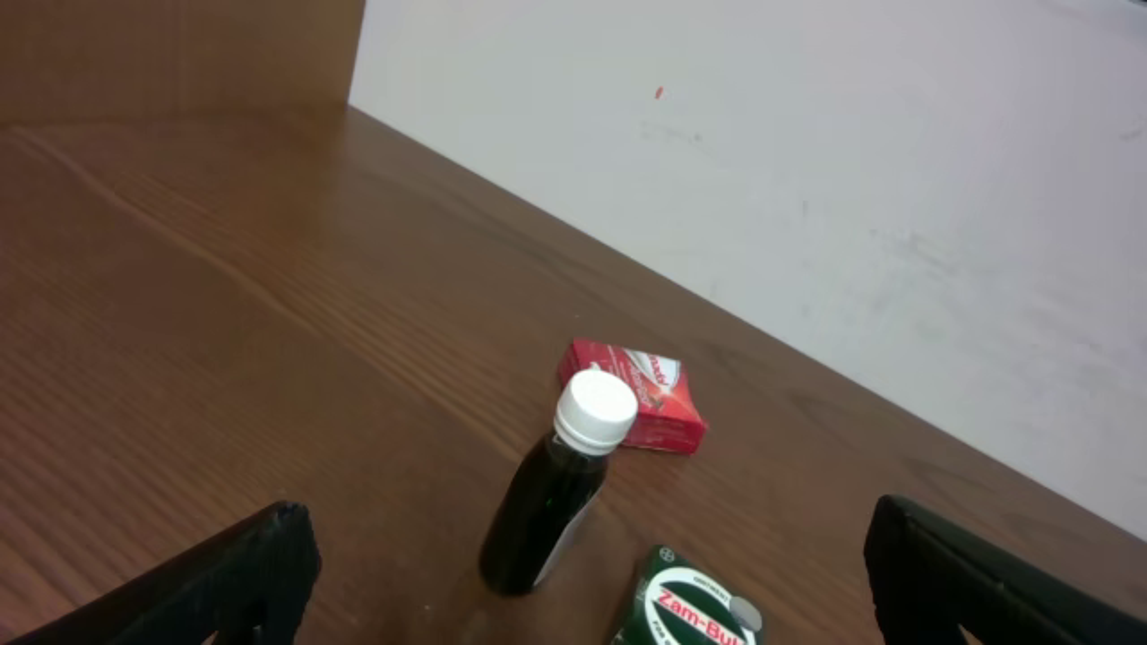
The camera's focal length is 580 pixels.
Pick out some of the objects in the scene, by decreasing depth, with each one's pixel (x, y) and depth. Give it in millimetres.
red box: [667, 418], 371 mm
green Zam-Buk tin: [672, 602], 265 mm
black bottle white cap: [595, 409], 219 mm

